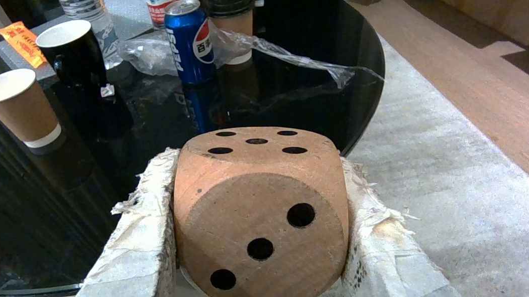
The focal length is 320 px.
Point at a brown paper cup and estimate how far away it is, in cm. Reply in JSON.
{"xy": [18, 107], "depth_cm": 44.0}
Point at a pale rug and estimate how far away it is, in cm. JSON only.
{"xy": [436, 200], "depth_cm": 82.6}
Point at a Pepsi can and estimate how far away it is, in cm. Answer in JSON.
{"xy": [191, 44], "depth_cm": 49.5}
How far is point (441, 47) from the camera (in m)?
1.26
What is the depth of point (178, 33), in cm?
48.2
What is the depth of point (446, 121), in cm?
100.3
